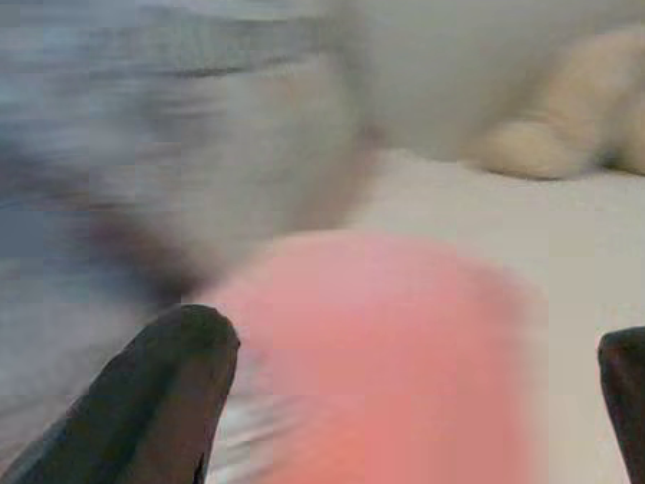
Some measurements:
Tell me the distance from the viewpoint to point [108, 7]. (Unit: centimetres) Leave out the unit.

40.4

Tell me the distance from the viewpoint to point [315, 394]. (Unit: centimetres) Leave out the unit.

28.6

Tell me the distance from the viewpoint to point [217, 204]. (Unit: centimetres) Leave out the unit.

51.9

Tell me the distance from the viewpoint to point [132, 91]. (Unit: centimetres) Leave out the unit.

41.3

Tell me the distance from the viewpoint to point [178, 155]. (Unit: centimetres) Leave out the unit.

46.1

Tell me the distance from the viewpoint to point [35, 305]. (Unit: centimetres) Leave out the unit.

30.2

